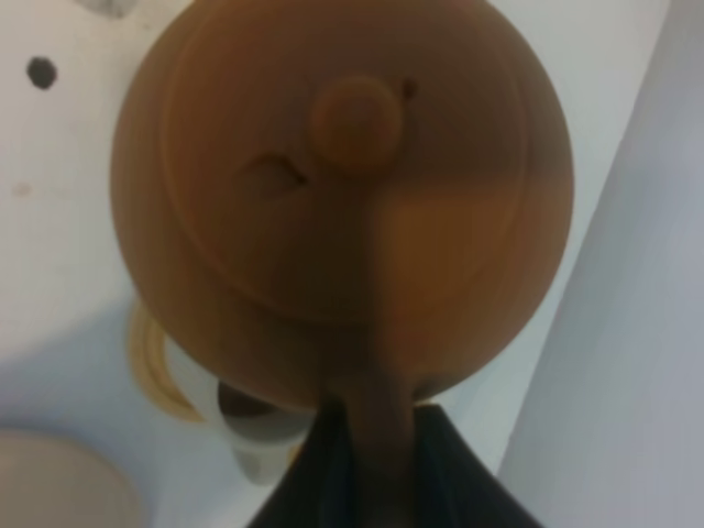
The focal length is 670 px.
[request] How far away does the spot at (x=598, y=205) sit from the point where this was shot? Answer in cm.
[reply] Approx. 35.8 cm
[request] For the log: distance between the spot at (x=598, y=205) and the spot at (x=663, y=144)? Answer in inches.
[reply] Approx. 1.7 in
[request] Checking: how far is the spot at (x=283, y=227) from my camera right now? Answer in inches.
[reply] Approx. 4.3 in
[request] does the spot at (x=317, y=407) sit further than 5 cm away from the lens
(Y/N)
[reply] Y
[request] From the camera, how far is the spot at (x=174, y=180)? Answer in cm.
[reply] Approx. 11.2 cm
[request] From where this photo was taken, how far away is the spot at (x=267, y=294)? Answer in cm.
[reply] Approx. 11.0 cm
